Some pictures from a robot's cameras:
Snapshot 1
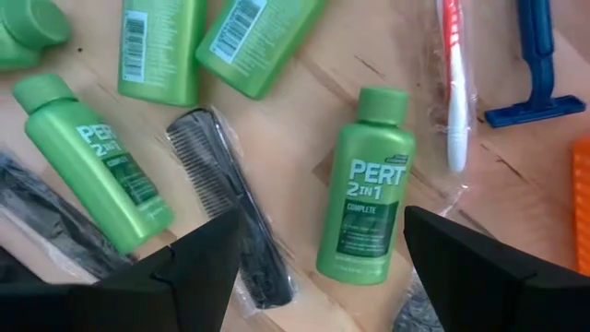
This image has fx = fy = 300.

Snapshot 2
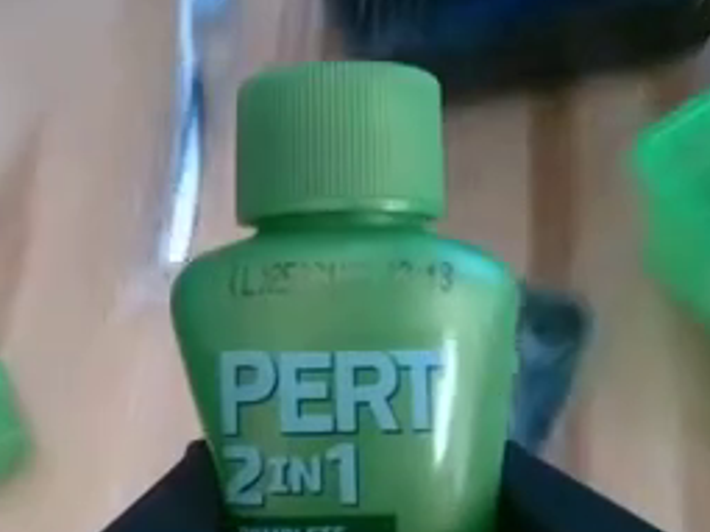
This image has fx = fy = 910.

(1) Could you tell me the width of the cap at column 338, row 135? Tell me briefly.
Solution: roughly 0.8 in
